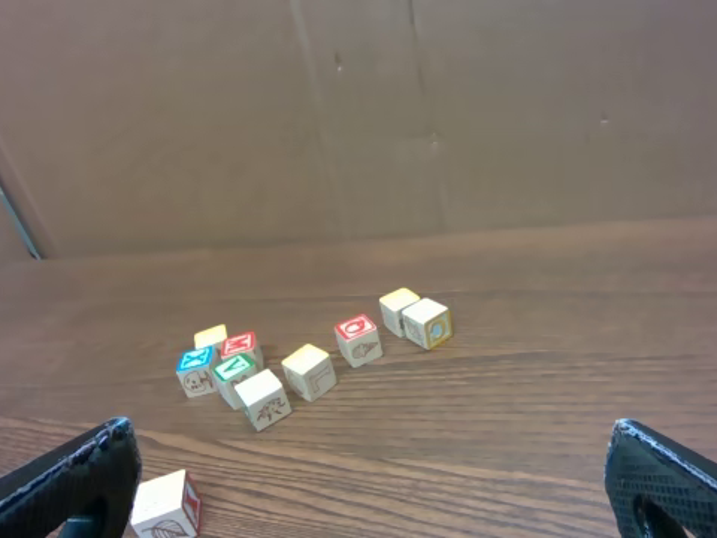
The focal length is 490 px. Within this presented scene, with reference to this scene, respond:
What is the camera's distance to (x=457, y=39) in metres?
0.53

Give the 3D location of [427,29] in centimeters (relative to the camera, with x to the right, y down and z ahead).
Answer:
(7.7, -26.6, 53.3)

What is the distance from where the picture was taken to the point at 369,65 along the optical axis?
573 millimetres

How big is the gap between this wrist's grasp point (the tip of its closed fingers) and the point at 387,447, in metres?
0.26

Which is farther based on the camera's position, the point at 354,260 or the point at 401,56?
the point at 354,260

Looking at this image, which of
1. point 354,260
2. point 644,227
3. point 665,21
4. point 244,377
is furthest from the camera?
point 354,260

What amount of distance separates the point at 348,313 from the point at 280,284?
0.14m

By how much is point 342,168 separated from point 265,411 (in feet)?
1.22

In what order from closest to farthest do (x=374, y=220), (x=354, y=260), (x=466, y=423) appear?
(x=466, y=423) < (x=354, y=260) < (x=374, y=220)

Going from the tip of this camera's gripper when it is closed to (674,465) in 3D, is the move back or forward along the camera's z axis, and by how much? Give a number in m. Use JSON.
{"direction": "back", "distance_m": 0.021}

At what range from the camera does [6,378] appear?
54.6 cm

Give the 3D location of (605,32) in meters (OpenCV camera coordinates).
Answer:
(0.249, -0.238, 0.477)

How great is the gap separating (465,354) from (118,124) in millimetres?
648

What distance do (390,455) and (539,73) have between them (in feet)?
1.38

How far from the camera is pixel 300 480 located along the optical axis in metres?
0.33

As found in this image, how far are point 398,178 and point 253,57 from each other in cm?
24.1

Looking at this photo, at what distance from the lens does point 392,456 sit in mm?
329

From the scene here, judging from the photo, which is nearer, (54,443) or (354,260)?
(54,443)

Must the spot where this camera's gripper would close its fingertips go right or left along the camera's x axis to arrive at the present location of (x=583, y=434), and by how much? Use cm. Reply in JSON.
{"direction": "right", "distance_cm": 14.3}

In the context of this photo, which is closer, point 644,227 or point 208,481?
point 208,481

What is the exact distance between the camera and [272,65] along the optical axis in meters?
0.61

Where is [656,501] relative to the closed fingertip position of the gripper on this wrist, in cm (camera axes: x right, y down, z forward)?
(4.7, 0.4, -1.7)

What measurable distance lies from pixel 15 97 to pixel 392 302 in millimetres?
765

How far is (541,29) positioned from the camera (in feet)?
1.62

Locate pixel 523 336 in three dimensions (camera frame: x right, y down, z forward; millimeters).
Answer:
(141, 58, 410)

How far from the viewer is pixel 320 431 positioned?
1.202 ft

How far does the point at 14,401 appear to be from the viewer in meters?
0.50
